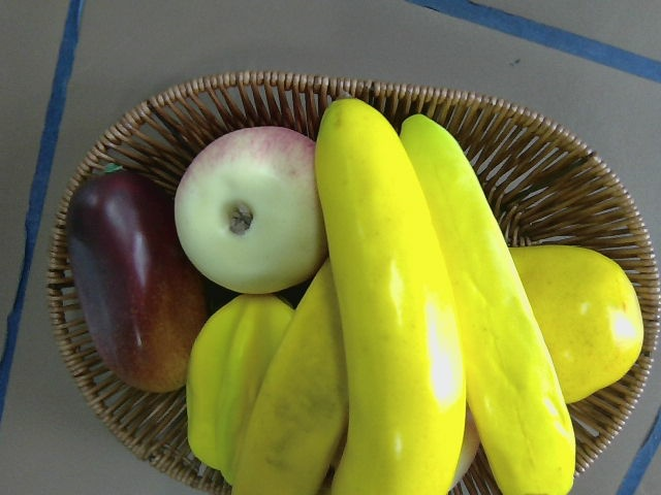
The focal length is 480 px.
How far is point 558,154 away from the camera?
223mm

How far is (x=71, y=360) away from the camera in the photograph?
23.9cm

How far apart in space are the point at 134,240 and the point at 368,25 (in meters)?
0.17

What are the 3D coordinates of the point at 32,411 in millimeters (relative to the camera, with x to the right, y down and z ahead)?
(-194, 108, 309)

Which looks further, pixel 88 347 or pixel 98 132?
pixel 98 132

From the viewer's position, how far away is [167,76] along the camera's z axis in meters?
0.27

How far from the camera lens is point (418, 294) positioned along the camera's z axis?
0.15 m

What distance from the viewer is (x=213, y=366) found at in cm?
20.6

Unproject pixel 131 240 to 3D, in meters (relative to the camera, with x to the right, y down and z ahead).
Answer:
(-0.090, -0.002, 0.214)

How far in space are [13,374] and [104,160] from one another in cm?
17.2

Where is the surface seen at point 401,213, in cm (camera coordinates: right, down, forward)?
(2.2, -1.0, 15.4)

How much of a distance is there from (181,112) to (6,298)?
180mm

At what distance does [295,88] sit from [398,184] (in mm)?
83

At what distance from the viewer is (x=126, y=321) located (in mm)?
217

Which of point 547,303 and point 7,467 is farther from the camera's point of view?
point 7,467

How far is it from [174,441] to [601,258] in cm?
22.2

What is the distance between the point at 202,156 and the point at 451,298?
119mm

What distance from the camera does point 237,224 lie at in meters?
0.20

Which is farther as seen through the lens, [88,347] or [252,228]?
[88,347]

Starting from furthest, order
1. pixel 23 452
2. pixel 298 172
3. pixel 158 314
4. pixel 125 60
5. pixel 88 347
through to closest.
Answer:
pixel 23 452, pixel 125 60, pixel 88 347, pixel 158 314, pixel 298 172

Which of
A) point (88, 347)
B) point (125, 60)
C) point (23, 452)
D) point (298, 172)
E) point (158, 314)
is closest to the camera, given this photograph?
point (298, 172)

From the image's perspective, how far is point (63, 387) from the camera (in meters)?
0.30

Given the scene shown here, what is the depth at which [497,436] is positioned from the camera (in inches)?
6.25
